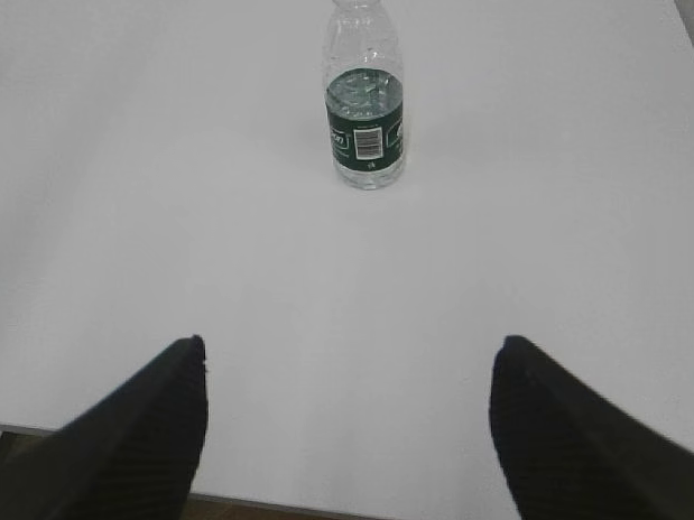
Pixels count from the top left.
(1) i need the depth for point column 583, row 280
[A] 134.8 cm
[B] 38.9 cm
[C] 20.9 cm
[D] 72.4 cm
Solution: B
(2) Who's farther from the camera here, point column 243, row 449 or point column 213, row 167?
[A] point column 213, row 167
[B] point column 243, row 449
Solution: A
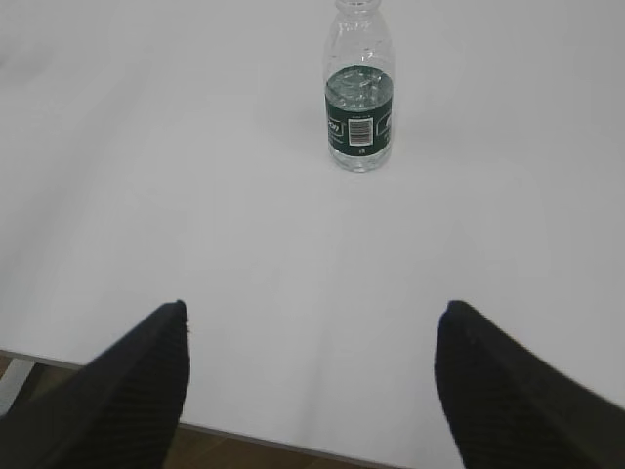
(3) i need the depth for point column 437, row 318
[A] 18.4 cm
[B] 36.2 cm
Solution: B
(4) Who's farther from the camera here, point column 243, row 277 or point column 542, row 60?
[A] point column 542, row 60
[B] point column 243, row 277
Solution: A
